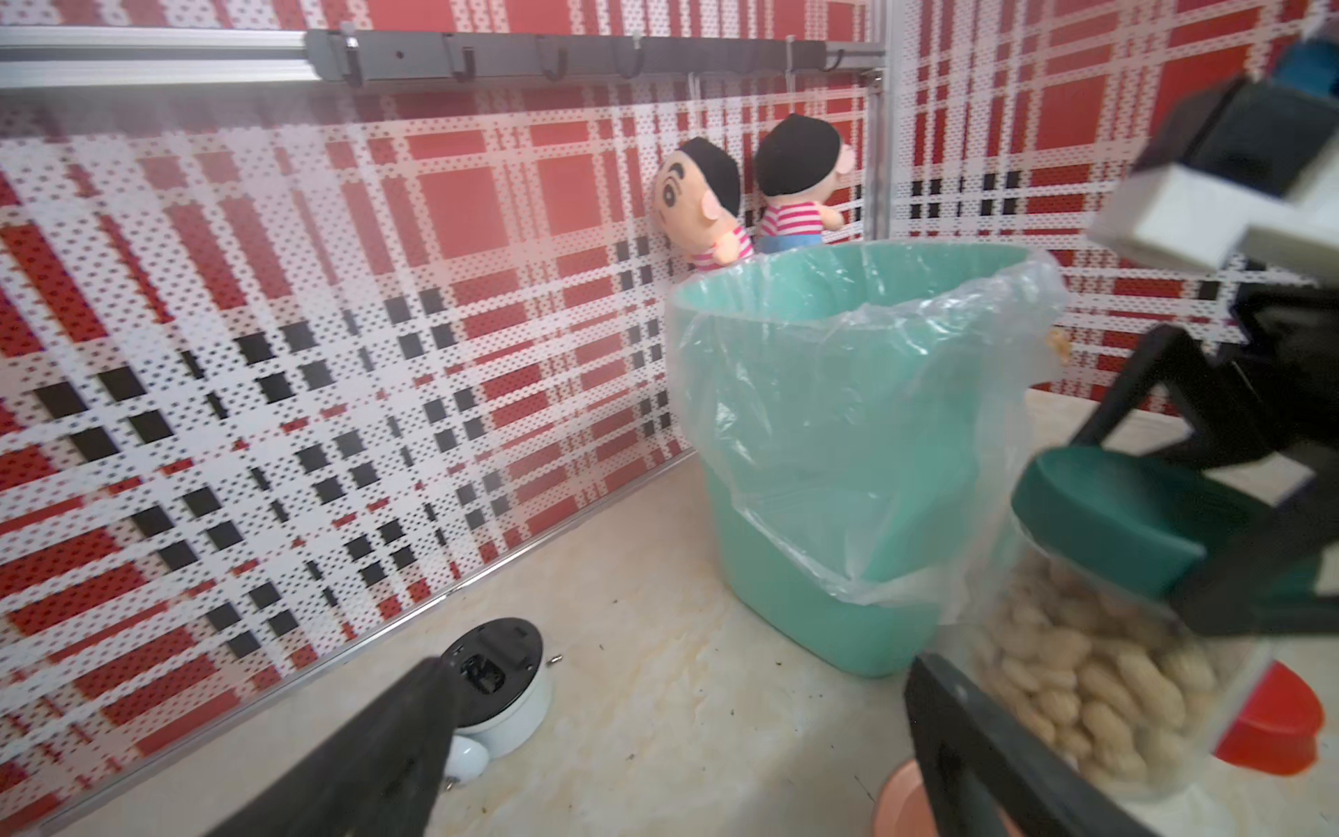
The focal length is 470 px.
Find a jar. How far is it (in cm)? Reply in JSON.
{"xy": [1071, 640], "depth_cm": 18.9}
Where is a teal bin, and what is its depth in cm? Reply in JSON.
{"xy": [858, 361], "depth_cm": 22.8}
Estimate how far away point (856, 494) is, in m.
0.260
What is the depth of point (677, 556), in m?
0.502
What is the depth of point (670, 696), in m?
0.366
